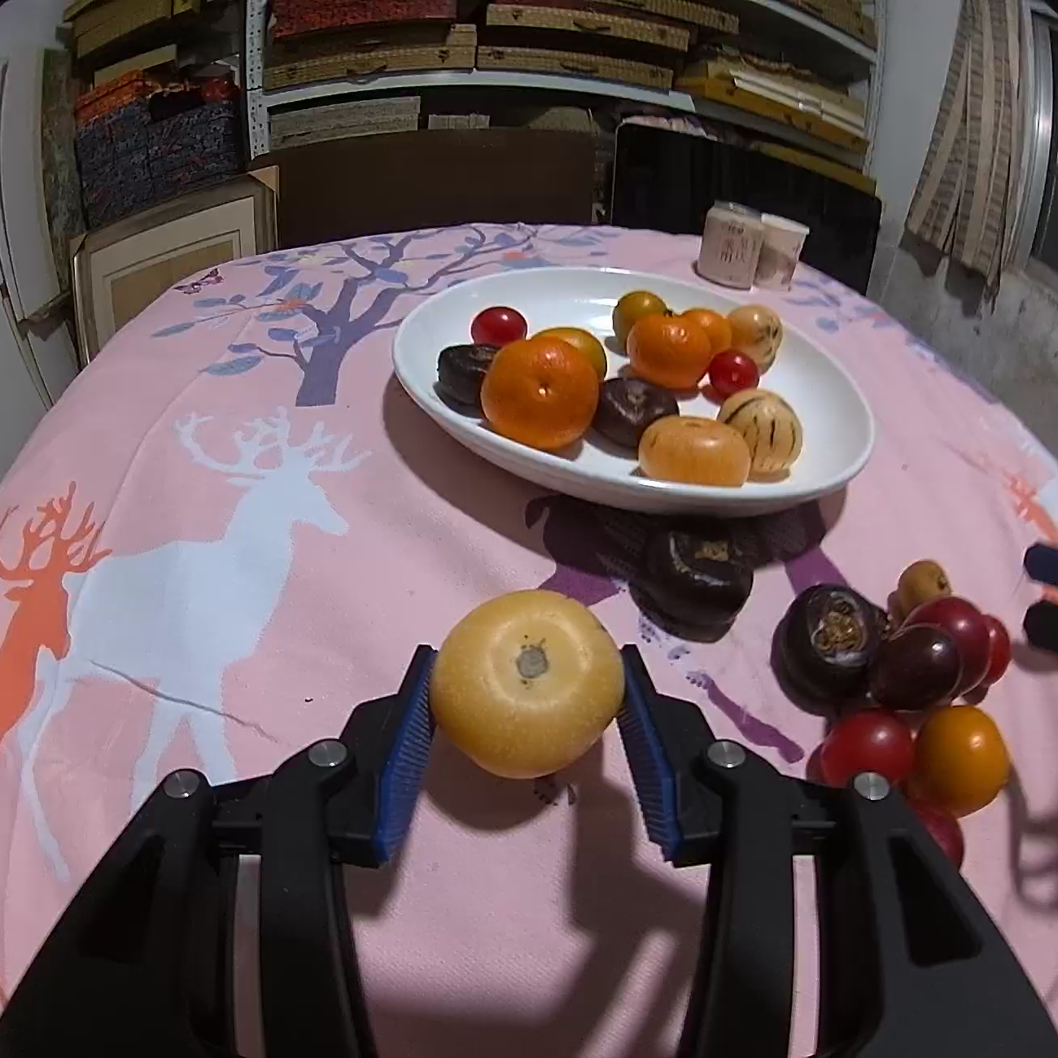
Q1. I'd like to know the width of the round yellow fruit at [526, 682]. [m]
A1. 0.041 metres.

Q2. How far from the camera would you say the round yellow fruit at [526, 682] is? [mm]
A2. 97 millimetres.

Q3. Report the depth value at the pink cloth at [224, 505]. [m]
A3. 0.180 metres.

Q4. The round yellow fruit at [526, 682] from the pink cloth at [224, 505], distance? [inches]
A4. 6.1 inches.

